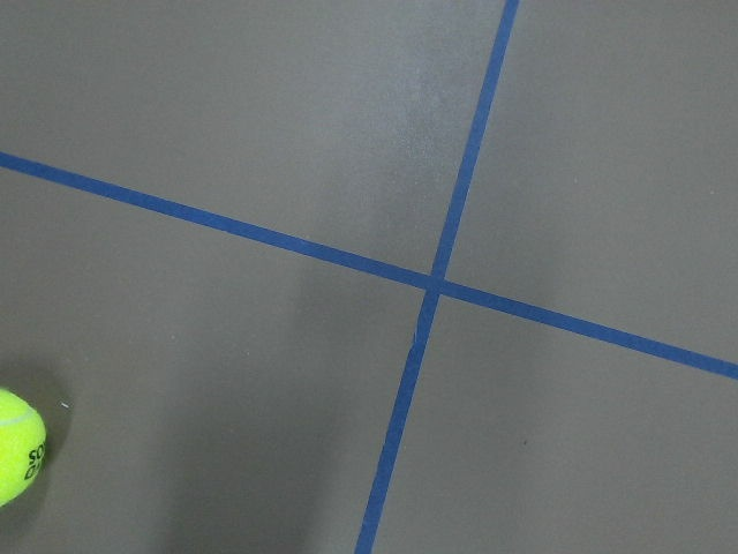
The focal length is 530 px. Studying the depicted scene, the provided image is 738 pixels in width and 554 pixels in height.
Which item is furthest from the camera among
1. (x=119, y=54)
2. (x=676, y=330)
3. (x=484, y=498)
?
(x=119, y=54)

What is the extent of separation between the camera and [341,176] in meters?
0.379

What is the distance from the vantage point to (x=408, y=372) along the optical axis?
0.354 meters

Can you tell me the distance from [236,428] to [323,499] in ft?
0.232

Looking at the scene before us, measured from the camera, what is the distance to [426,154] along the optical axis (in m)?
0.385

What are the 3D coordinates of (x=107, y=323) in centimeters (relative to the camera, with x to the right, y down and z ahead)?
(-17.3, 3.2, 35.1)

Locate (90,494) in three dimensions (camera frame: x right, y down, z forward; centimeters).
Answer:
(-17.3, 13.6, 32.9)

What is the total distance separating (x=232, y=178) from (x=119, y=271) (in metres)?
0.099

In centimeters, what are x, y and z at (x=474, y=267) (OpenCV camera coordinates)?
(7.3, -0.5, 37.0)

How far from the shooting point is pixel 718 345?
1.202 ft

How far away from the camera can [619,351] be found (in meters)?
0.363

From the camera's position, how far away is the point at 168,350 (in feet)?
1.147

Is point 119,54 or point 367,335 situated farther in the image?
point 119,54

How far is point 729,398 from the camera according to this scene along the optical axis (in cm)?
35.9

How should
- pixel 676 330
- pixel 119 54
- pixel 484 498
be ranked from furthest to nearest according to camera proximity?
pixel 119 54
pixel 676 330
pixel 484 498

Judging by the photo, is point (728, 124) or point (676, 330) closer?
point (676, 330)

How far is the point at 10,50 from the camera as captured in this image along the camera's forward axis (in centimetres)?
38.8

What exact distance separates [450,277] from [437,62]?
0.539 feet

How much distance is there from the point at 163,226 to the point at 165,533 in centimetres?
19.7

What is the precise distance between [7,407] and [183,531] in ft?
0.412

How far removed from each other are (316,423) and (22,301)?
21.1 cm

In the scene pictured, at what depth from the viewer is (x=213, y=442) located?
339mm
